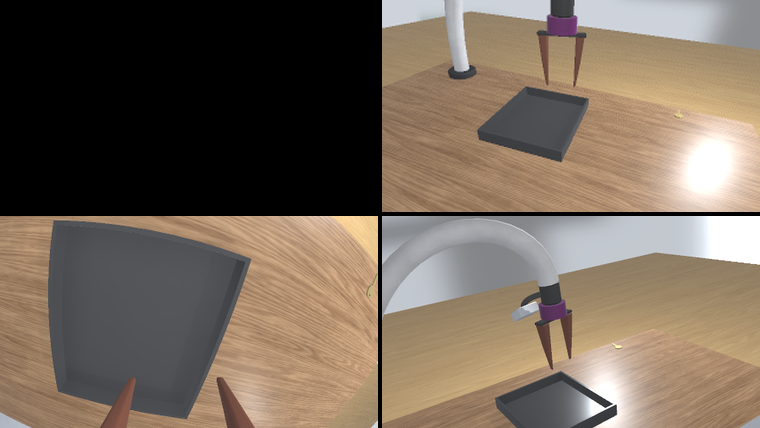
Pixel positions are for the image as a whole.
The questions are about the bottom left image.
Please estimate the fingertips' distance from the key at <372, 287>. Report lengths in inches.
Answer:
13.7 in.
